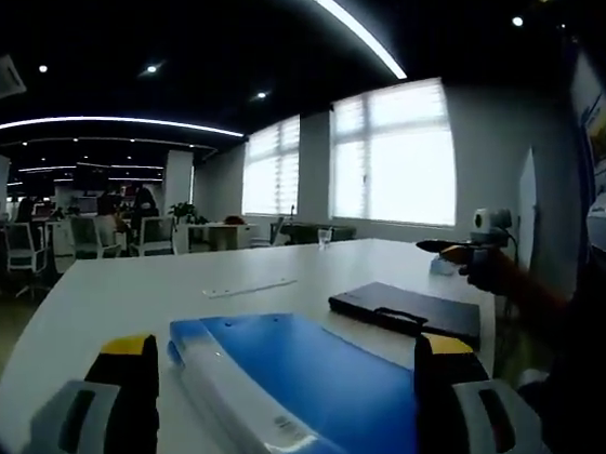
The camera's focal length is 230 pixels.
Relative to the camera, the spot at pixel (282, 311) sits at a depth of 0.47 metres.
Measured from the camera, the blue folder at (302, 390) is 0.18 metres away.
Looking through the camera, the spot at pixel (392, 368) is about 0.26 metres away.
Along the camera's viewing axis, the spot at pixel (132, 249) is 2.21 metres out.
